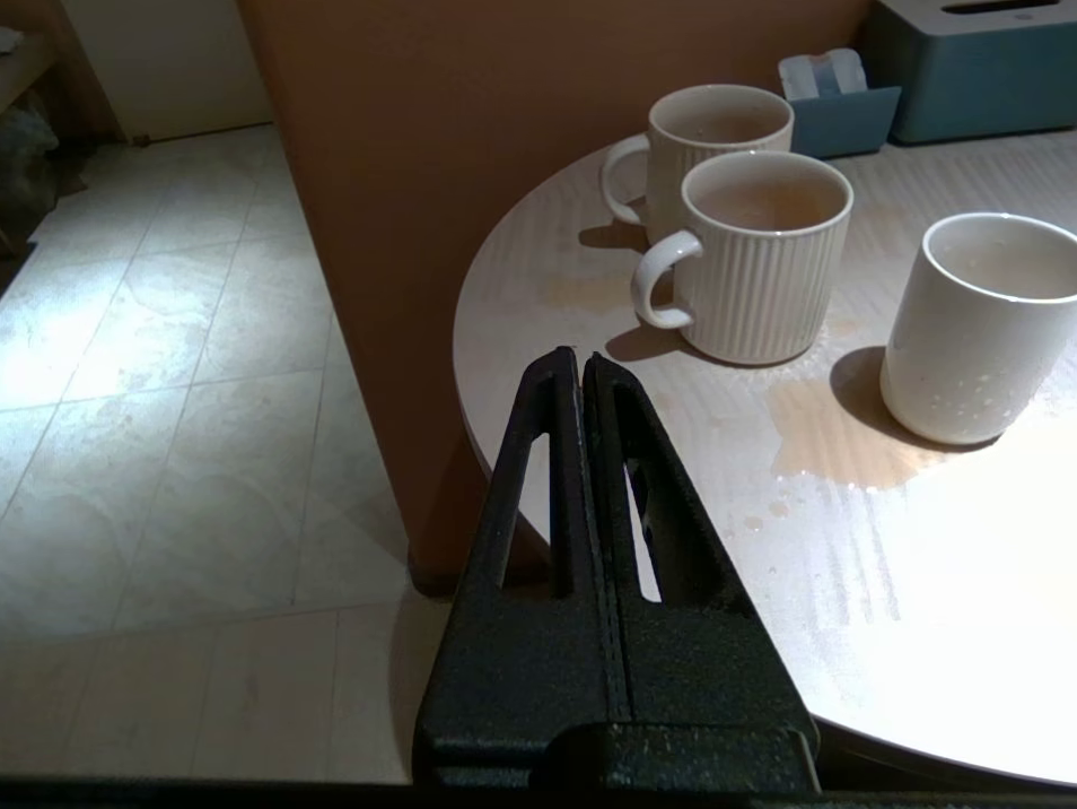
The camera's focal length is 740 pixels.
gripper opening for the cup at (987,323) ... 3.1 inches
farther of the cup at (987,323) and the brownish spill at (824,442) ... the brownish spill
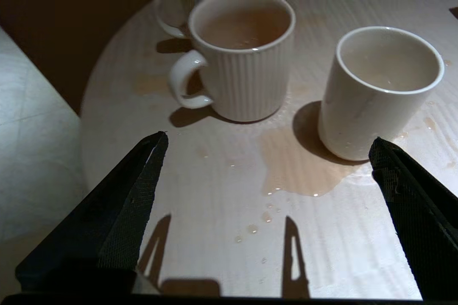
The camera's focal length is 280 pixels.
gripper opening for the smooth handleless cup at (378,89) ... 3.1 inches
